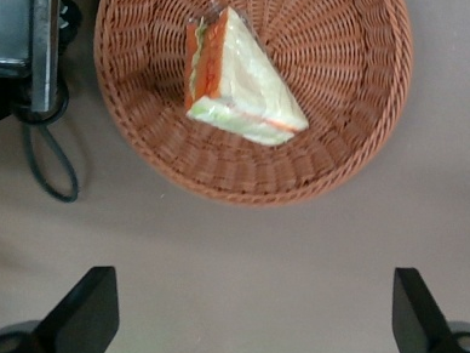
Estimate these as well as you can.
To be in the horizontal centre of the wrist-camera image, the round reddish-brown wicker basket seen at (351,21) would need to be nudged to the left.
Since the round reddish-brown wicker basket seen at (351,21) won't move, the sandwich must go to the right in the image to meet it.
In image terms, the vertical direction the round reddish-brown wicker basket seen at (351,21) must move to reach the sandwich is down.
